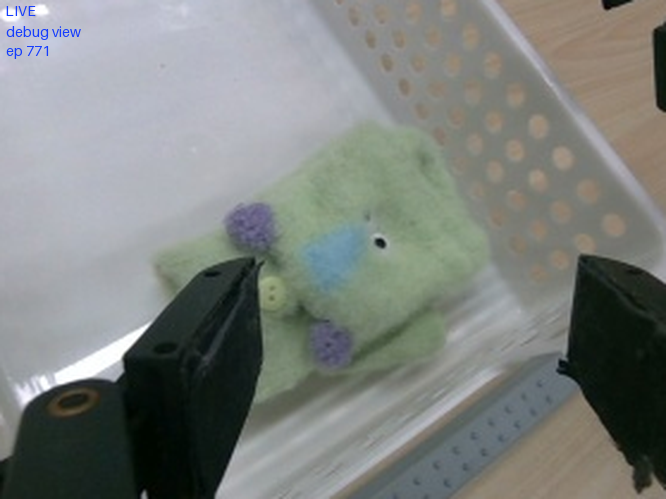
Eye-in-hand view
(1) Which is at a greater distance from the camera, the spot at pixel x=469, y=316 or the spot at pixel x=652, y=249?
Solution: the spot at pixel x=469, y=316
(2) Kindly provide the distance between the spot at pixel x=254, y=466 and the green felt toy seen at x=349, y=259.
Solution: about 8.2 centimetres
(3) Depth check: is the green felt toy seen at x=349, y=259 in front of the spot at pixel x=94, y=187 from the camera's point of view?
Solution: yes
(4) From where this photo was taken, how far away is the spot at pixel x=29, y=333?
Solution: about 18.9 centimetres
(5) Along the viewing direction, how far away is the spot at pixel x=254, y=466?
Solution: about 18.6 centimetres
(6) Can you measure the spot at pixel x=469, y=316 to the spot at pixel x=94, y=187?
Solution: about 16.4 centimetres
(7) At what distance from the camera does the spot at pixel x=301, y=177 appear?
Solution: about 18.0 centimetres
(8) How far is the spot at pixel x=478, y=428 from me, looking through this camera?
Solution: about 12.3 centimetres
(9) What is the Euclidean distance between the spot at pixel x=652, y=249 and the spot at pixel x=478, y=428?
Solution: about 9.1 centimetres
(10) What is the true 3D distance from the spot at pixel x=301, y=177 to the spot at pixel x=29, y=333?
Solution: about 10.9 centimetres
